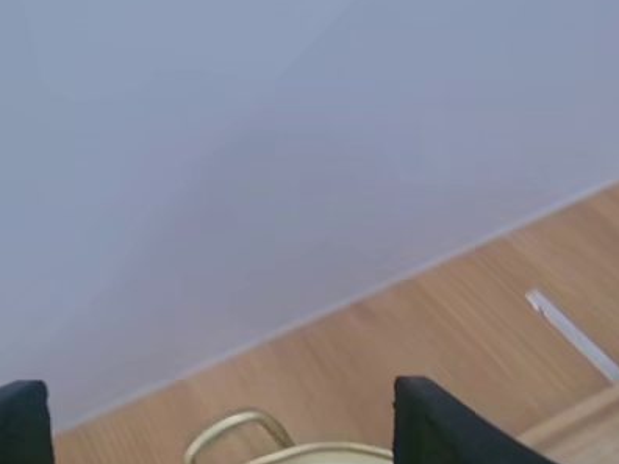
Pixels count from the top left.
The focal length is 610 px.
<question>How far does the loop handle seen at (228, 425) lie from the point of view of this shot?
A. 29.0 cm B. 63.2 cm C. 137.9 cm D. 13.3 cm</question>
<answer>A. 29.0 cm</answer>
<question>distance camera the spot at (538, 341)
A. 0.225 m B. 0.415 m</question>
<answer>B. 0.415 m</answer>
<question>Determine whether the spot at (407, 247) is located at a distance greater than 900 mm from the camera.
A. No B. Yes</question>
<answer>A. No</answer>
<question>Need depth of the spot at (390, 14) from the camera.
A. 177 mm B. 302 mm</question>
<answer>B. 302 mm</answer>
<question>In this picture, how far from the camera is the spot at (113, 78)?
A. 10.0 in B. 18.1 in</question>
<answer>A. 10.0 in</answer>
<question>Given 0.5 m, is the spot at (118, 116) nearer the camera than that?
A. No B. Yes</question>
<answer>B. Yes</answer>
